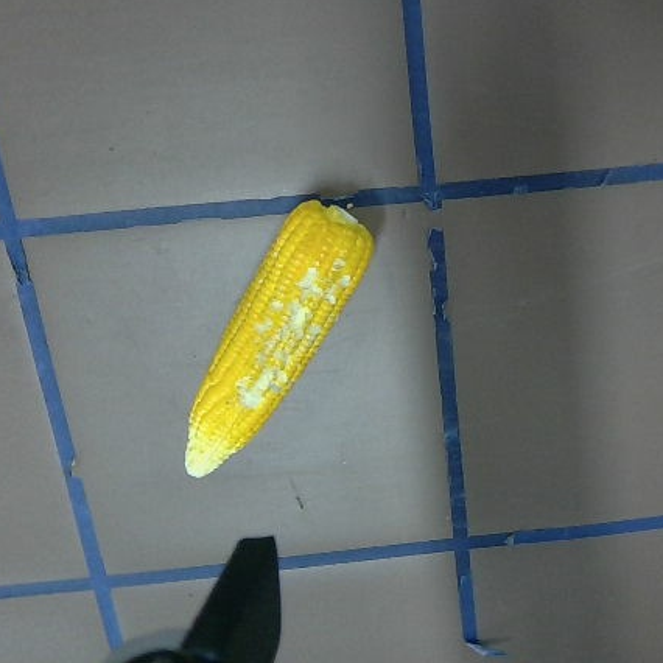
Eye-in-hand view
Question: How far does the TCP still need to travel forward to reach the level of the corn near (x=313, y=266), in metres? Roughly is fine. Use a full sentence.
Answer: For the fingertips to be even with the corn near (x=313, y=266), the arm must advance 0.22 metres.

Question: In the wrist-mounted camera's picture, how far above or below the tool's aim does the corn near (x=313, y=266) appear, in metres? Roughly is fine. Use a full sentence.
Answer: The TCP, moving up or down in the tool frame to center on the corn near (x=313, y=266), needs to go 0.05 metres up.

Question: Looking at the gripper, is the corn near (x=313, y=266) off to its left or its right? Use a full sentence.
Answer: Aligning the TCP with the corn near (x=313, y=266) requires a shift to the left.

